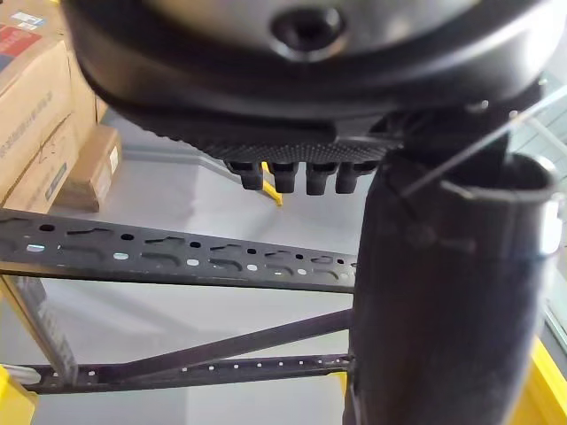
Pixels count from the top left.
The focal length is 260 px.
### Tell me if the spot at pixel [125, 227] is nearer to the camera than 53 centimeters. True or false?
true

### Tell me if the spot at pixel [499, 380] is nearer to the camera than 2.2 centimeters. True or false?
false

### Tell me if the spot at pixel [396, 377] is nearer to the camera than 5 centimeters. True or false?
false

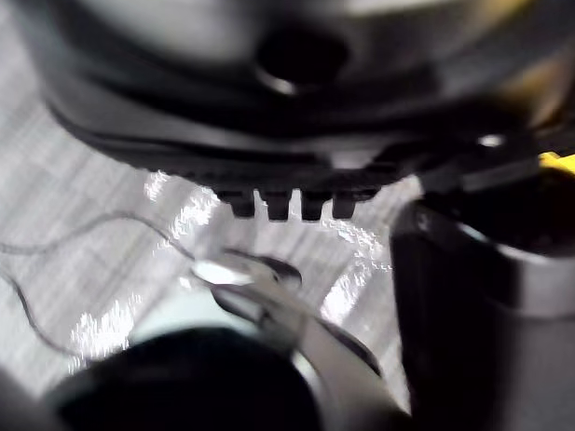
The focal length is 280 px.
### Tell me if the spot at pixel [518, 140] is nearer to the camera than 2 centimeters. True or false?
false

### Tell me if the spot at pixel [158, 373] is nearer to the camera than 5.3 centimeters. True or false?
false

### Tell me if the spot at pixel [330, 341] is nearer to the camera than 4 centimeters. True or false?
false

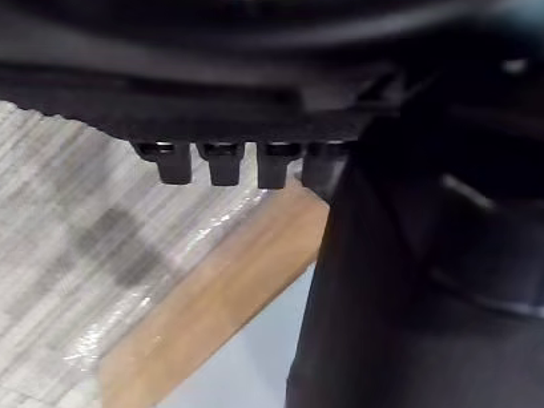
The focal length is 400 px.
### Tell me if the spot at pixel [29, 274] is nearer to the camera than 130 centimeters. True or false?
true

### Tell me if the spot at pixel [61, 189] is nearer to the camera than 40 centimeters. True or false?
false

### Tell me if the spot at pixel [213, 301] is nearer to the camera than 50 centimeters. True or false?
false

